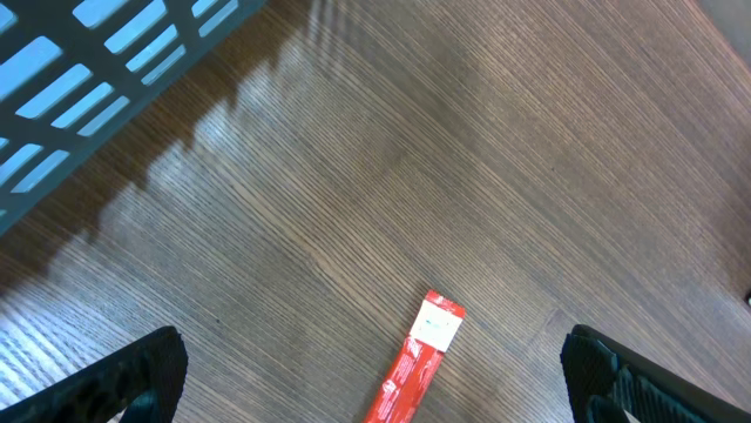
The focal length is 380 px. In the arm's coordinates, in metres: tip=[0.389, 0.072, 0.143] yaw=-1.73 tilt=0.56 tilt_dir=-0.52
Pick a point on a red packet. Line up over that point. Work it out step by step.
Red packet: at (439, 319)
Spot straight below the gripper: (321, 278)
Error right in the image ≈ 0.078 m
Error up in the image ≈ -0.026 m
Image right, in the arm's axes = (cos(yaw), sin(yaw)) = (cos(-1.73), sin(-1.73)) = (-0.159, -0.987)
Image up, in the arm's axes = (-sin(yaw), cos(yaw)) = (0.987, -0.159)
Move = error right · image right + error up · image up = 0.078 · (-0.159, -0.987) + (-0.026) · (0.987, -0.159) = (-0.038, -0.073) m
New position = tip + move = (0.389, 0.072) + (-0.038, -0.073) = (0.351, -0.001) m
Length of the move = √((-0.038)² + (-0.073)²) = 0.082 m
Lined up before moving (within 0.02 m)? 0.082 ≥ 0.02, so no
